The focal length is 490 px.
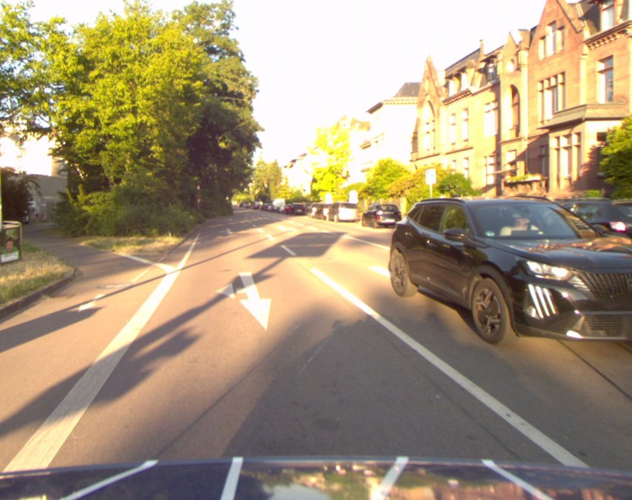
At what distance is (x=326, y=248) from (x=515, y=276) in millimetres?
11216

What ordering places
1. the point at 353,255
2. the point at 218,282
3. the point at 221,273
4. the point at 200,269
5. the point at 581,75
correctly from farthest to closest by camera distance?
the point at 581,75 → the point at 353,255 → the point at 200,269 → the point at 221,273 → the point at 218,282

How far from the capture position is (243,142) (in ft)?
125

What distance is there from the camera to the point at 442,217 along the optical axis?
6.88 meters

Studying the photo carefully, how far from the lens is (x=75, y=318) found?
282 inches

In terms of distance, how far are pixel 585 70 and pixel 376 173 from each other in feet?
69.2

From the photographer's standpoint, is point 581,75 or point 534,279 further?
point 581,75

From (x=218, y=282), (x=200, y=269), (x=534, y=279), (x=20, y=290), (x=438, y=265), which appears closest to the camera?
(x=534, y=279)

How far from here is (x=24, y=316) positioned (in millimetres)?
7379

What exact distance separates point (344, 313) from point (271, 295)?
1817 millimetres

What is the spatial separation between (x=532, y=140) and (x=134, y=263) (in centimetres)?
2882

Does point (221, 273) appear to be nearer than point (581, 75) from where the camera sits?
Yes

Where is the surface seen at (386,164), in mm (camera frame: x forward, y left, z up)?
(47489, -6201, 8256)

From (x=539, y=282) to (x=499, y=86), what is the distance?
36702 mm

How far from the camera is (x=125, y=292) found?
30.5 ft

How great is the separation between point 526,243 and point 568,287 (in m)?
2.38

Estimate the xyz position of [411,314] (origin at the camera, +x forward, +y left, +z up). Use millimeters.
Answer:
(7351, -1271, -899)

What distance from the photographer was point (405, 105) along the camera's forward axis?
6151cm

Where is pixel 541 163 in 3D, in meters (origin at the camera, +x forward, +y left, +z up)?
(33.36, -13.91, 5.63)

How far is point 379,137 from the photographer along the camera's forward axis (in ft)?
208

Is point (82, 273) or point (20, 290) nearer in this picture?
point (20, 290)

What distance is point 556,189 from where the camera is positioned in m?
29.2

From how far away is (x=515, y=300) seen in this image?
5.07m
